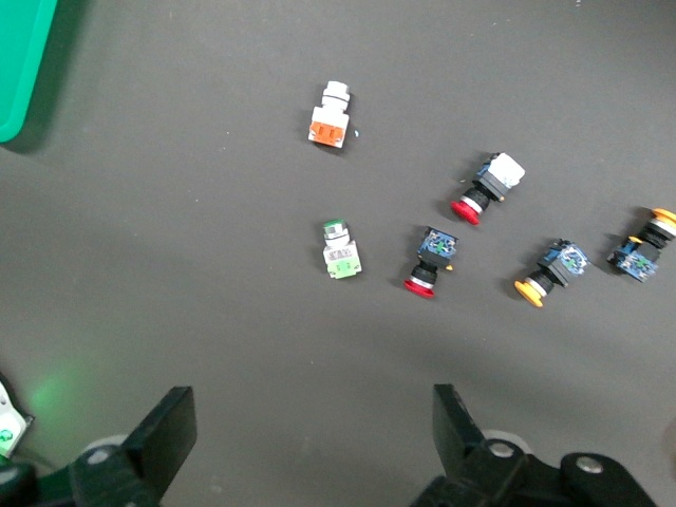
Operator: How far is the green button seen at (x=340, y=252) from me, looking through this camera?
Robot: 46.2 cm
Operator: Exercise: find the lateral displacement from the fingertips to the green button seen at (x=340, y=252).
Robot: 0.9 cm right
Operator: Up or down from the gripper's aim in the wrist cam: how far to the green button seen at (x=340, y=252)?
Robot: 4.2 cm up
